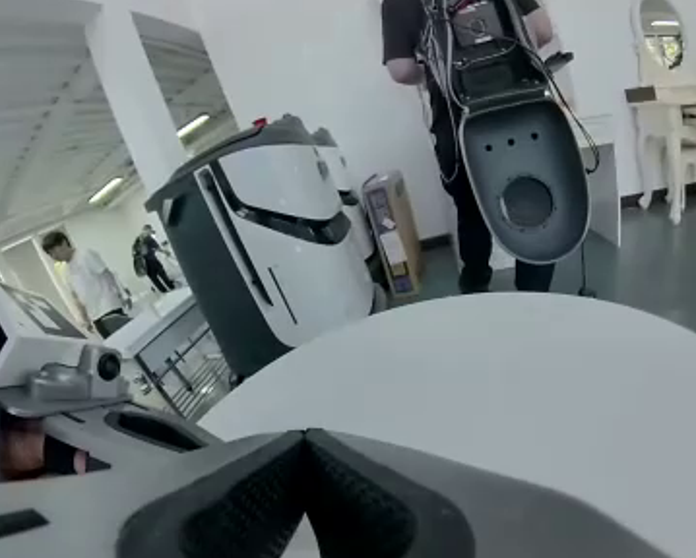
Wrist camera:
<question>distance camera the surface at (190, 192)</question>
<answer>0.972 m.</answer>
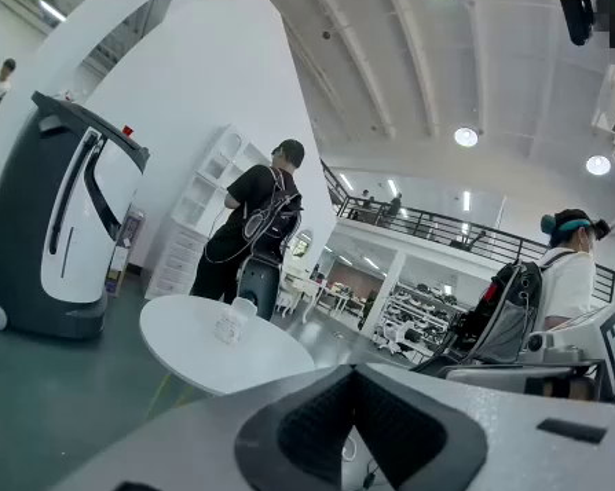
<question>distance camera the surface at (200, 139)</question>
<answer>2.259 m.</answer>
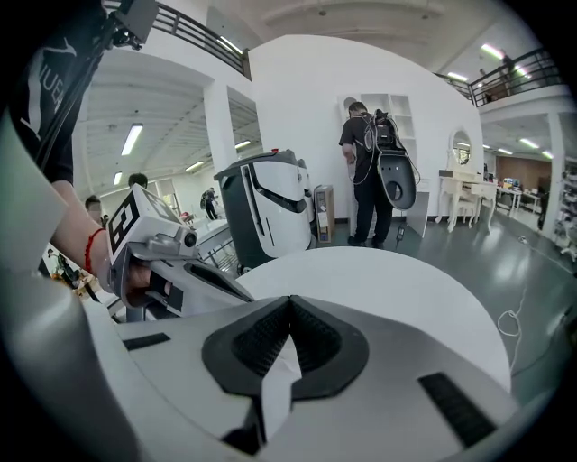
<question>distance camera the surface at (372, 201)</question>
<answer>1.238 m.</answer>
